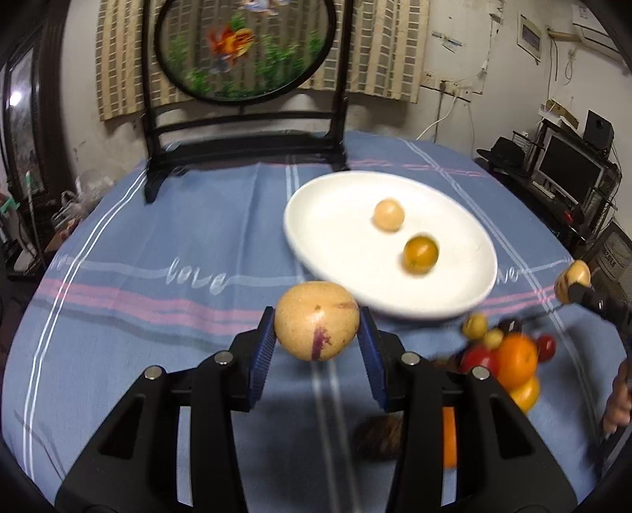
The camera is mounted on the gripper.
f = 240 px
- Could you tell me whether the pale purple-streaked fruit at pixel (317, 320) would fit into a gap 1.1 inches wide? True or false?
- False
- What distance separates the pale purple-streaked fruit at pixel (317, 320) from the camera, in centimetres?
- 9.9 centimetres
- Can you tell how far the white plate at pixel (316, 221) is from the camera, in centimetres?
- 29.2 centimetres
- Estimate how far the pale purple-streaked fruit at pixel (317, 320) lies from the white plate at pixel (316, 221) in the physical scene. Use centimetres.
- 20.3 centimetres
